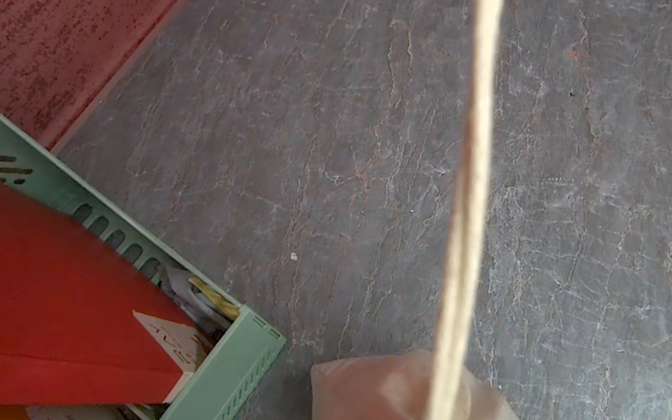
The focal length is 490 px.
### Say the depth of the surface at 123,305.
approximately 35.5 cm

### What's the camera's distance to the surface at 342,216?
approximately 46.3 cm

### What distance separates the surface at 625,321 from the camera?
approximately 37.3 cm

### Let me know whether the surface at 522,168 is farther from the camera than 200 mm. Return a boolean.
true

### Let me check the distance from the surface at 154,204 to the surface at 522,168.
approximately 35.1 cm

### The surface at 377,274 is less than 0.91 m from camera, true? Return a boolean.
true

